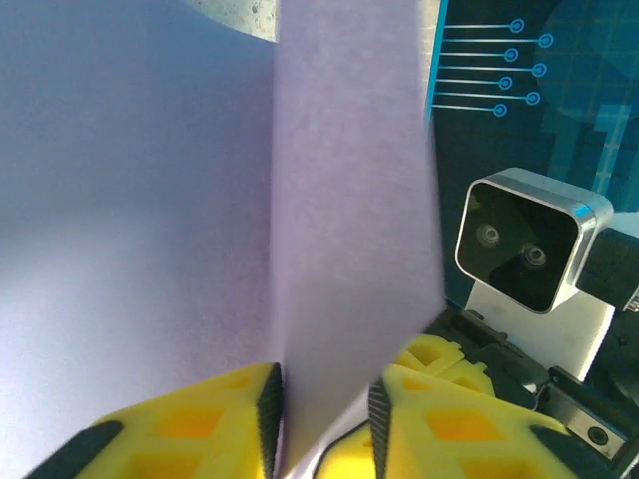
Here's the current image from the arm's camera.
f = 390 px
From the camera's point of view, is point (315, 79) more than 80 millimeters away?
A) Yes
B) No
A

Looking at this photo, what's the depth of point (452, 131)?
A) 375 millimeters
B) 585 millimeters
B

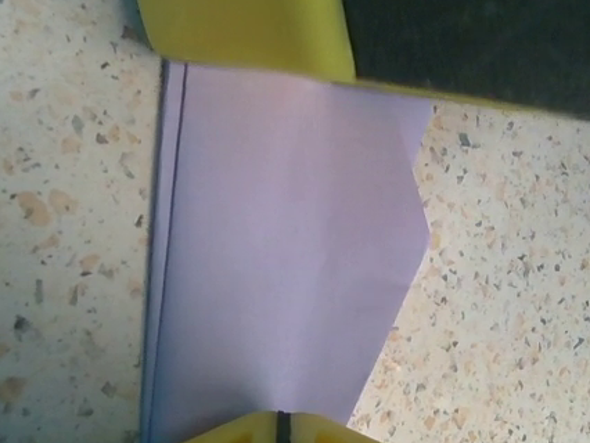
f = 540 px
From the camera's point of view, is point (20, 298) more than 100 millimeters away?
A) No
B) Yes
A

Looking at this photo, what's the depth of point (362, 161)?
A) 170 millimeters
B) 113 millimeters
B

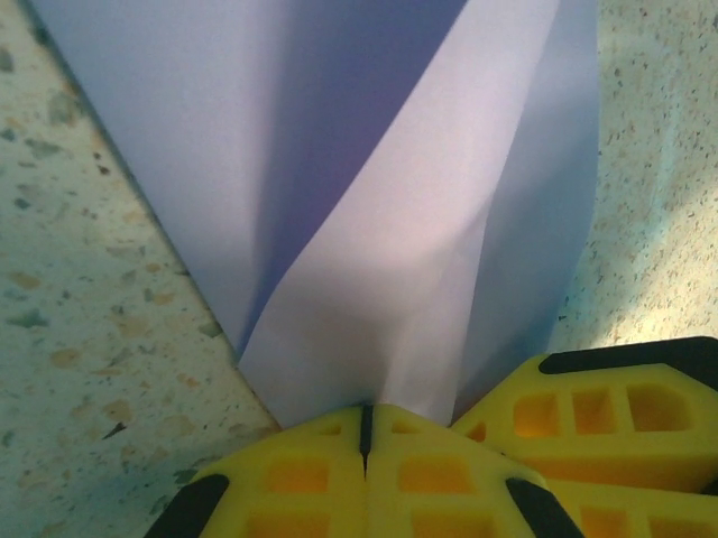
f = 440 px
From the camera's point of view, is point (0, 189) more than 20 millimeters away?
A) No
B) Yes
B

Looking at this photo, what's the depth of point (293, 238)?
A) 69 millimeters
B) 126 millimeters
A

